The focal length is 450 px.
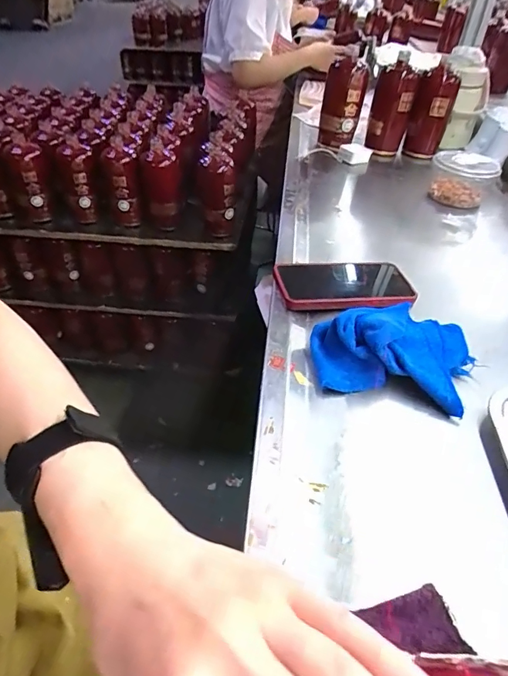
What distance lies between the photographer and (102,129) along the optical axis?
42.77 inches

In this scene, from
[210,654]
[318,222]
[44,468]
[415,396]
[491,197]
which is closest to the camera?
[210,654]

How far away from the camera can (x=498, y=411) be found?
400 millimetres

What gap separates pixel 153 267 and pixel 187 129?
0.351 metres

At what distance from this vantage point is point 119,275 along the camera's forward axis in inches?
45.22

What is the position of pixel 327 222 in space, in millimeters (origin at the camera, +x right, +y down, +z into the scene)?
(177, -280, 1082)

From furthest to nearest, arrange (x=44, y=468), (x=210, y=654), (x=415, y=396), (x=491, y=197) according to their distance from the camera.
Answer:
(x=491, y=197) → (x=415, y=396) → (x=44, y=468) → (x=210, y=654)

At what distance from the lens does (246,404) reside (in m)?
1.323

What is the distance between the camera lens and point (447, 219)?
0.848 meters

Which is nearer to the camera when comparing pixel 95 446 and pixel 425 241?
pixel 95 446

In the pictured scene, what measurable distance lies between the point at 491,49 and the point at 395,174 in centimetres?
125.4

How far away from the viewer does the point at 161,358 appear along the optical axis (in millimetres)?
1287

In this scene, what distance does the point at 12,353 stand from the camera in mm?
308

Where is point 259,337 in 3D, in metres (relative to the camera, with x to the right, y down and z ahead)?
(0.015, -0.002, 1.180)

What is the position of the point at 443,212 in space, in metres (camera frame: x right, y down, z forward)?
(0.357, -0.236, 0.840)

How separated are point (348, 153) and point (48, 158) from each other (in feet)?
2.281

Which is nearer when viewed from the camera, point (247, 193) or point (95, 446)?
point (95, 446)

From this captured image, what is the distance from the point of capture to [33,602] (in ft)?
1.128

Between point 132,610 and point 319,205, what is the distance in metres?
0.951

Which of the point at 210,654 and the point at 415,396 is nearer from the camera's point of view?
the point at 210,654

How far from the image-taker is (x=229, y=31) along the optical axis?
1.293m

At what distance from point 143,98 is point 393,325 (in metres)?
1.126

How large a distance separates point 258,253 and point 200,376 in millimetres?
876
